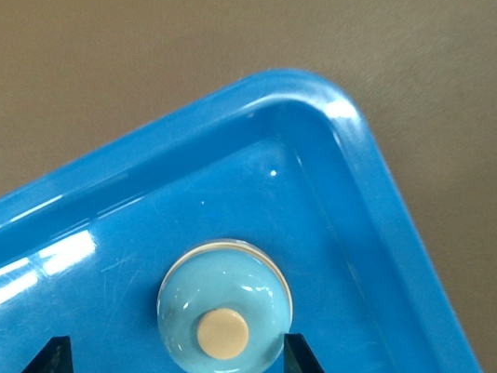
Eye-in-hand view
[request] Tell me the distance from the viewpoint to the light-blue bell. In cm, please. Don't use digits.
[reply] fourteen centimetres
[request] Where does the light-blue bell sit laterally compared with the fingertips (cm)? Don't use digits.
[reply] right two centimetres
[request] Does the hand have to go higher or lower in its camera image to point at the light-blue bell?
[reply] up
